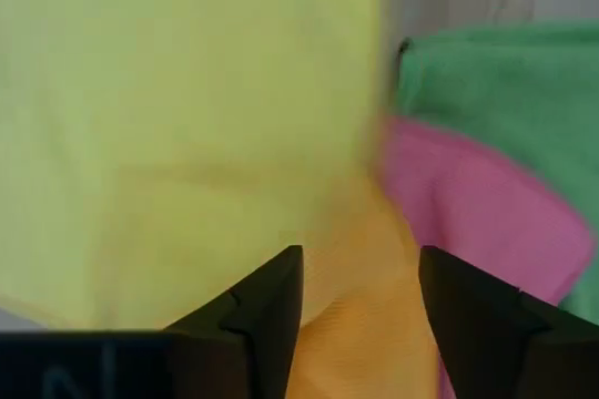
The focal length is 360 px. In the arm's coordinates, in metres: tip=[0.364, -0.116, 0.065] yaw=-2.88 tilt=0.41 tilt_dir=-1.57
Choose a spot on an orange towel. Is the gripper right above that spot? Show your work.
Orange towel: pixel (354, 333)
Going straight down, the gripper lands at: (345, 250)
Error right in the picture ≈ 0.004 m
Error up in the picture ≈ -0.035 m
Picture right, in the arm's axes = (cos(yaw), sin(yaw)) = (cos(-2.88), sin(-2.88)) = (-0.966, -0.259)
Picture up, in the arm's axes = (-sin(yaw), cos(yaw)) = (0.259, -0.966)
Move = error right * picture right + error up * picture up = 0.004 * (-0.966, -0.259) + (-0.035) * (0.259, -0.966) = (-0.013, 0.033) m
Goal = tip + move = (0.364, -0.116) + (-0.013, 0.033) = (0.351, -0.083) m
Distance to move = sqrt((-0.013)^2 + 0.033^2) = 0.035 m
Lined up (within 0.02 m)? 0.035 >= 0.02, so no
